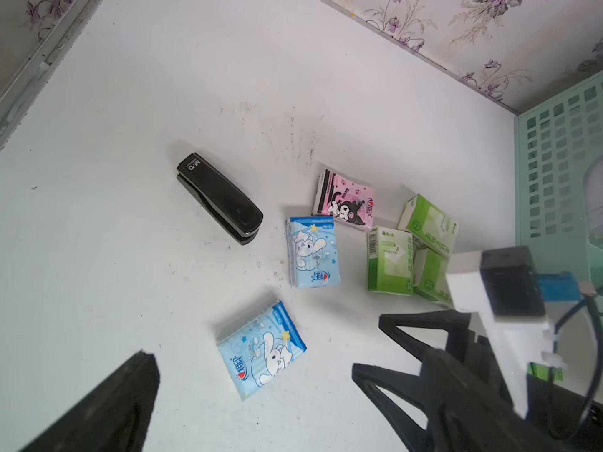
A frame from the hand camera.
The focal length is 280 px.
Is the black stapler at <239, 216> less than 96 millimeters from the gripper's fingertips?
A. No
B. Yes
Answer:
A. No
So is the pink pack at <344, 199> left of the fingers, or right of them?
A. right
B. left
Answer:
A. right
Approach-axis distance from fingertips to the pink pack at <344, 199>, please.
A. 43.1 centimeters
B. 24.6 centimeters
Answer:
B. 24.6 centimeters
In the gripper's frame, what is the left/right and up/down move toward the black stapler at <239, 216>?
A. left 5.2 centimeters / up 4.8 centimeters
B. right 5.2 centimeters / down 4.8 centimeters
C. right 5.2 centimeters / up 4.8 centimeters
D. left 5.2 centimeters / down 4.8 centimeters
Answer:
D. left 5.2 centimeters / down 4.8 centimeters
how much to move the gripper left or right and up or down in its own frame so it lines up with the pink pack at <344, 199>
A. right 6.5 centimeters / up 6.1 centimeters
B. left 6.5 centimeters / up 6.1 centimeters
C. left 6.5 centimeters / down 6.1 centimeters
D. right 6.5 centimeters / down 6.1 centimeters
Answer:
D. right 6.5 centimeters / down 6.1 centimeters
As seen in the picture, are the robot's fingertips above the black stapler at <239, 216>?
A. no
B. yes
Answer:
A. no
